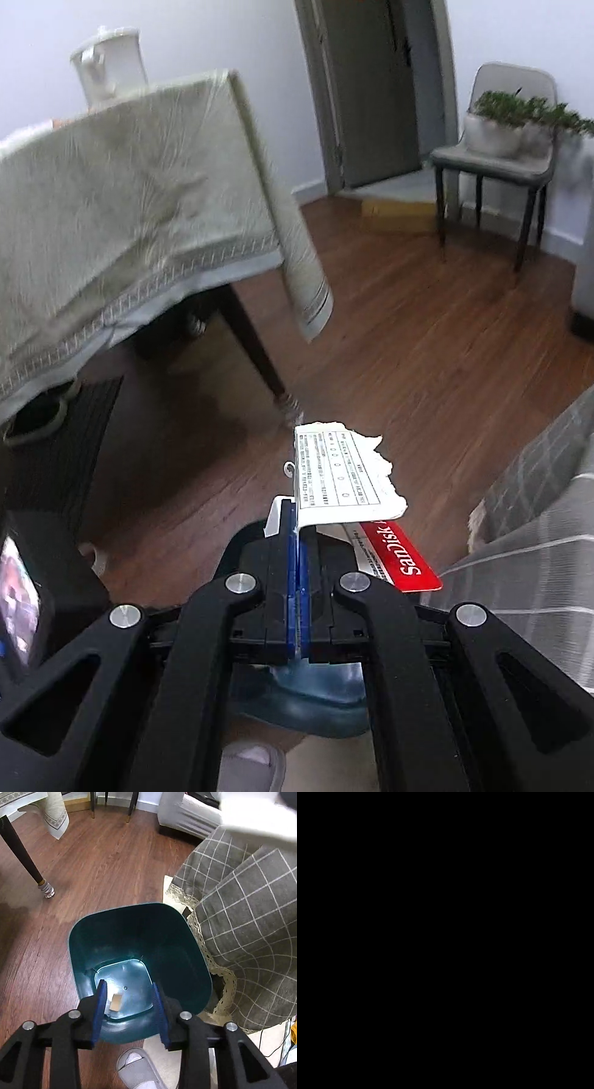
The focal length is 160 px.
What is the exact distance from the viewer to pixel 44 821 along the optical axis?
0.926ft

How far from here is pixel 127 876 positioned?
720 millimetres

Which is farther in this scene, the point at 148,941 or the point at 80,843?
the point at 80,843

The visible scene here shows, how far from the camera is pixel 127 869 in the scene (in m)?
0.744

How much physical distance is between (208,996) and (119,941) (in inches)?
10.81

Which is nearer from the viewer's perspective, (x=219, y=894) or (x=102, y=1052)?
(x=219, y=894)

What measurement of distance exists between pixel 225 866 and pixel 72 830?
109.5cm

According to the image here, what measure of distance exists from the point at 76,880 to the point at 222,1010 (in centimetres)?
75.2

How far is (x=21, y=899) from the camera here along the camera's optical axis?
530 mm

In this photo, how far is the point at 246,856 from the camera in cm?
20.6

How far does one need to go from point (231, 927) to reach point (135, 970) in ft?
1.220

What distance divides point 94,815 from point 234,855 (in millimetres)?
1314

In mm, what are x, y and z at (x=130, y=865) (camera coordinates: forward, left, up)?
(763, 84, 394)

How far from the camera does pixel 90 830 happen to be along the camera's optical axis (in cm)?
86.3

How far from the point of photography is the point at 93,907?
60.3 centimetres

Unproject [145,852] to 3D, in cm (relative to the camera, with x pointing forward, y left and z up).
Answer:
(84.7, 0.8, 52.6)

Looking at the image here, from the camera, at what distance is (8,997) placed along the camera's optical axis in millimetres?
367

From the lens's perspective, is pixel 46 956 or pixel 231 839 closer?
pixel 231 839

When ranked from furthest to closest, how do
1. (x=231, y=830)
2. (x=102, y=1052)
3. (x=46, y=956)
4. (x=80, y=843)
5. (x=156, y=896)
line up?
(x=80, y=843), (x=156, y=896), (x=46, y=956), (x=102, y=1052), (x=231, y=830)

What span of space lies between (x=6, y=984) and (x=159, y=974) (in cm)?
55.2

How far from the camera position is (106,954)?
47.5 centimetres

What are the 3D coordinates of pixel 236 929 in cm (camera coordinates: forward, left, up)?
(20.9, -13.1, 1.7)

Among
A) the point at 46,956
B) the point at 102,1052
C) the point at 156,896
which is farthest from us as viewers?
the point at 156,896
